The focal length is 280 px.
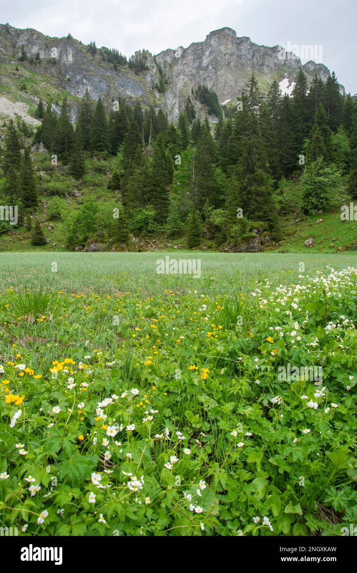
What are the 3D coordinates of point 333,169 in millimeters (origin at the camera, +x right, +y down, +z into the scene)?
(21711, -16406, 38531)

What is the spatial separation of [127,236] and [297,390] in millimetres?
42278

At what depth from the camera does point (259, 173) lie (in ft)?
124

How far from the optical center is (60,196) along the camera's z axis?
206ft

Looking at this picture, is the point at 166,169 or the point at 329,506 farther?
the point at 166,169

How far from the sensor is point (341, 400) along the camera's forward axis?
263 cm

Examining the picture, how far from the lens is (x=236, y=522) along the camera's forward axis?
1713 millimetres

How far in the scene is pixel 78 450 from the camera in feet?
6.18

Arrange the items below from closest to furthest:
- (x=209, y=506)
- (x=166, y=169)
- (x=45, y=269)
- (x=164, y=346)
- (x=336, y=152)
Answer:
(x=209, y=506)
(x=164, y=346)
(x=45, y=269)
(x=336, y=152)
(x=166, y=169)

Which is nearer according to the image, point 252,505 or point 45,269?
point 252,505

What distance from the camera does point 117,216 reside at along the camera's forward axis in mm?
45344

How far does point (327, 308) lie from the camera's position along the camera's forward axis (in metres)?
3.98

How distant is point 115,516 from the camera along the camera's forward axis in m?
1.52

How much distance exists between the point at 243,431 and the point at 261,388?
2.48 feet

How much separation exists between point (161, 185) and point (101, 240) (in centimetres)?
1636

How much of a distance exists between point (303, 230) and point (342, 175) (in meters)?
18.5

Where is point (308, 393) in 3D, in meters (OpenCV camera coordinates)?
(1.19, 0.98, 2.52)

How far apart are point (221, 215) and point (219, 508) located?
40.7 m

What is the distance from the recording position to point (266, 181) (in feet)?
126

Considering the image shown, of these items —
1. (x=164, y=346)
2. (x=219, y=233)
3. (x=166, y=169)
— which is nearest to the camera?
(x=164, y=346)

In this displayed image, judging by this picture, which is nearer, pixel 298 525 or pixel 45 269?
pixel 298 525

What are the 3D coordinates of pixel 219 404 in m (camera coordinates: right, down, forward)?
(0.39, 1.13, 2.64)

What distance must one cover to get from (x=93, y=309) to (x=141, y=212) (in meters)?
45.4
